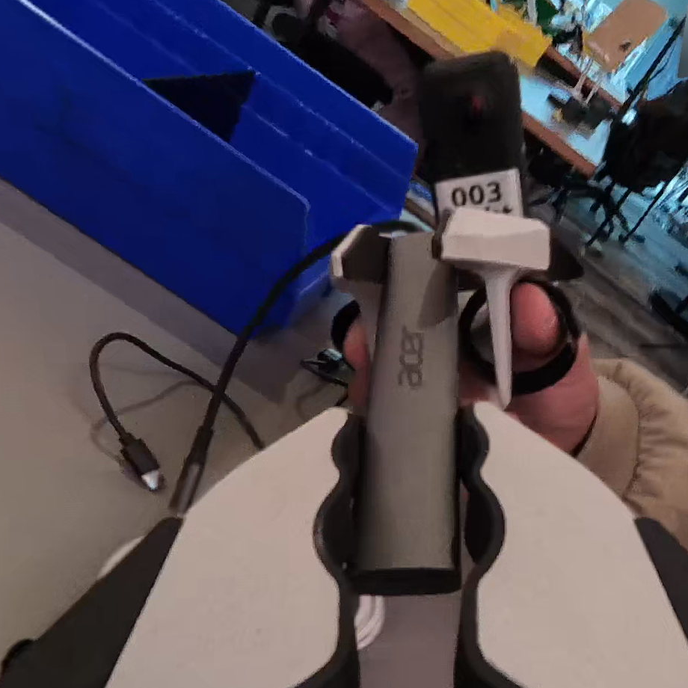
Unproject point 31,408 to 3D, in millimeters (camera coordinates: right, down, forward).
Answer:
(-133, 33, 279)

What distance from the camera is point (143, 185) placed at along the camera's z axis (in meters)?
0.359

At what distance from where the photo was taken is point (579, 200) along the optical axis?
429.5 centimetres

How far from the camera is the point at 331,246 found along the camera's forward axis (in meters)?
0.336

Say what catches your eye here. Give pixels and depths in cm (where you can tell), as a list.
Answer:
- blue bin (66, 115): 35.8 cm
- loose usb-c cable (134, 453)
- grey hub (408, 425): 12.2 cm

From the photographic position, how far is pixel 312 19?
203.0 centimetres

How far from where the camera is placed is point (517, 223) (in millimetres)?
190

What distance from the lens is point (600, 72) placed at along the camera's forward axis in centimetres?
260.2

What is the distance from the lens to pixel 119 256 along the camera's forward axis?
394 mm

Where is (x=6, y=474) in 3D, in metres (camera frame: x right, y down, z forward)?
(-0.131, 0.056, 0.250)

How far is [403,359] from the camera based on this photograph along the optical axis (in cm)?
13.5
